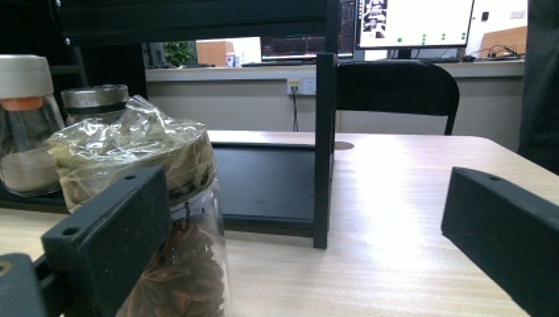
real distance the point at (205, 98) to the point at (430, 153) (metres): 1.678
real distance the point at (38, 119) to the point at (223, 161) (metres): 0.207
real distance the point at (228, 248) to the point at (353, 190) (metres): 0.159
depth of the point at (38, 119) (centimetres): 30.6
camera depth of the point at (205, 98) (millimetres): 1906
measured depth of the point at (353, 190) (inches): 12.5
